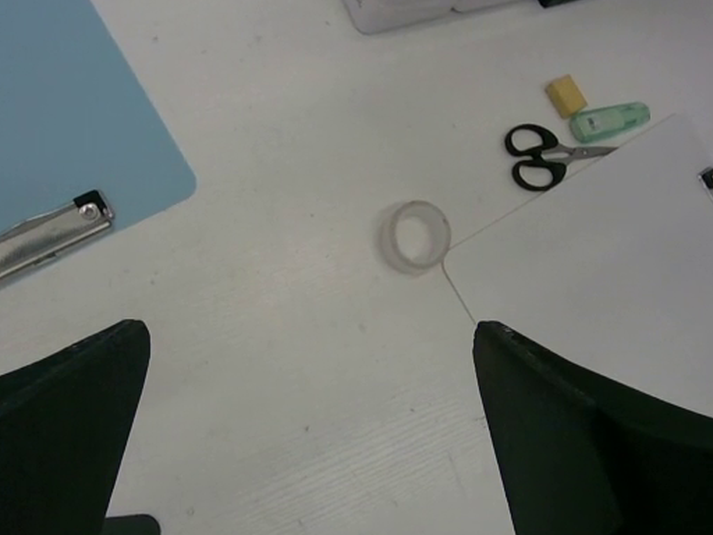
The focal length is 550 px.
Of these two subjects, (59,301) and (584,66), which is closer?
(59,301)

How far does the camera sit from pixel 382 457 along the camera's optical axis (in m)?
0.37

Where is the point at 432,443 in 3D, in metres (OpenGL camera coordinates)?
(0.053, -0.123, -0.381)

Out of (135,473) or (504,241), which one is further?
(504,241)

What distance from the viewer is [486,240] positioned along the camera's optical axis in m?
0.43

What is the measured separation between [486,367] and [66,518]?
10.0 centimetres

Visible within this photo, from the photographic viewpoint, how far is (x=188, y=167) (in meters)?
0.37

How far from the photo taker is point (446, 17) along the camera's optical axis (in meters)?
0.47

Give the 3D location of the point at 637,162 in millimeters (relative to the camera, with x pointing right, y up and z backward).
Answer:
(252, 94, -498)

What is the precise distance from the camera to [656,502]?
6.8 cm

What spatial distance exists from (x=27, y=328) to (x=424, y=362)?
260 mm

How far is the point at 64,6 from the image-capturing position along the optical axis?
0.37 meters

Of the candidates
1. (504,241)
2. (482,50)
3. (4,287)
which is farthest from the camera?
(482,50)

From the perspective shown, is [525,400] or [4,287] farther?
[4,287]

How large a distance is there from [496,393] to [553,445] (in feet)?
0.11

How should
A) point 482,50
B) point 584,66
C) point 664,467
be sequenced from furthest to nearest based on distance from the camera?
1. point 584,66
2. point 482,50
3. point 664,467

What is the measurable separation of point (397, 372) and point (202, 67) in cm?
26.0

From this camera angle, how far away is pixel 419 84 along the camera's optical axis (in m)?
0.44

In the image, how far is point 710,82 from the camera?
55.2cm

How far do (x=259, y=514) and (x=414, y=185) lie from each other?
256mm

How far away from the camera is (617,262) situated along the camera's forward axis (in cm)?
46.5

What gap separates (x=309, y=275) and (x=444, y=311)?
0.10 metres

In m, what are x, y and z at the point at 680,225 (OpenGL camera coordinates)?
(0.290, 0.038, -0.497)
